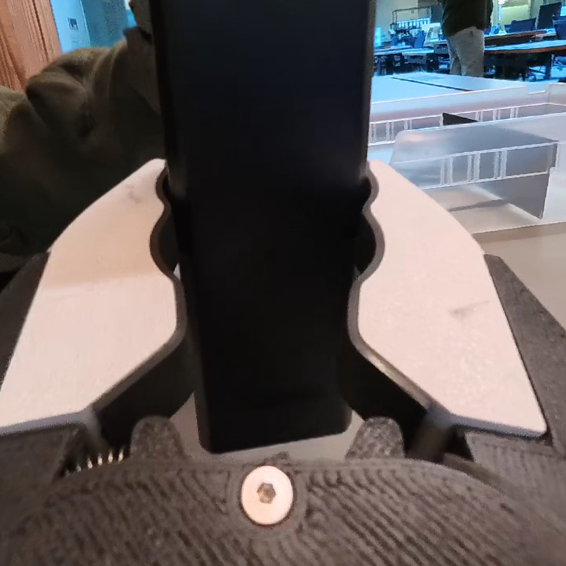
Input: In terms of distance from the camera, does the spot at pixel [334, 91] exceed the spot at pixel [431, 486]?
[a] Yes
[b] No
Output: [a]
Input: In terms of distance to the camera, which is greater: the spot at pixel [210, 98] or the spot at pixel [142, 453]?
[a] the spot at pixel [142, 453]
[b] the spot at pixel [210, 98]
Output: [b]
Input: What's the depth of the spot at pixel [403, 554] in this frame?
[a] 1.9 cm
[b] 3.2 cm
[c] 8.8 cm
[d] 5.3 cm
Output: [d]
